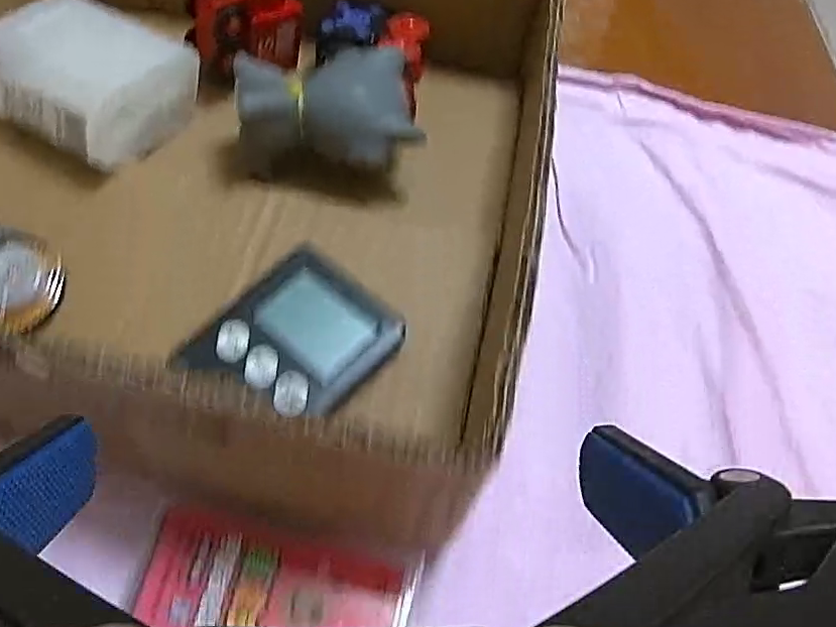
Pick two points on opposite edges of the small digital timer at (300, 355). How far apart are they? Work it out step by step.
Real size ≈ 5.3 cm
Edge pixels: (240, 295), (346, 402)
Size in the image = √((346 - 240)² + (402 - 295)²) = 151 px
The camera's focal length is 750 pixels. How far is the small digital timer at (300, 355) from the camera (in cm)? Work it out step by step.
Depth = focal length × real size / size in the image = 750 × 5.3 / 151 = 26.3 cm
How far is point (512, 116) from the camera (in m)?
0.347
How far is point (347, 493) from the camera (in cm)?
19.4
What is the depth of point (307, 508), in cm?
21.1
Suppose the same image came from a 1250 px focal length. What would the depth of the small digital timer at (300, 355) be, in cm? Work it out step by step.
Depth = focal length × real size / size in the image = 1250 × 5.3 / 151 = 43.9 cm
